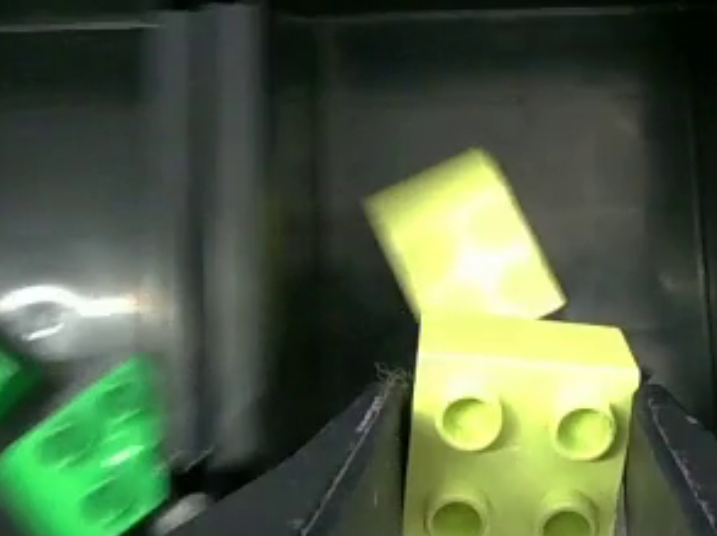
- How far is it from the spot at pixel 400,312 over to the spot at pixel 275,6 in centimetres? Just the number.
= 8.7
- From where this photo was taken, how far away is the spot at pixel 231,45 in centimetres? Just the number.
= 17.8
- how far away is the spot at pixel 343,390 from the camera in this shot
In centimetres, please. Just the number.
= 24.5
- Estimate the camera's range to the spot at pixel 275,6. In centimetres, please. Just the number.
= 19.0
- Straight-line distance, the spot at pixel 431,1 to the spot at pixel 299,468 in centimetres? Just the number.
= 16.5
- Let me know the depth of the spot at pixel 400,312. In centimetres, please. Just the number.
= 24.6
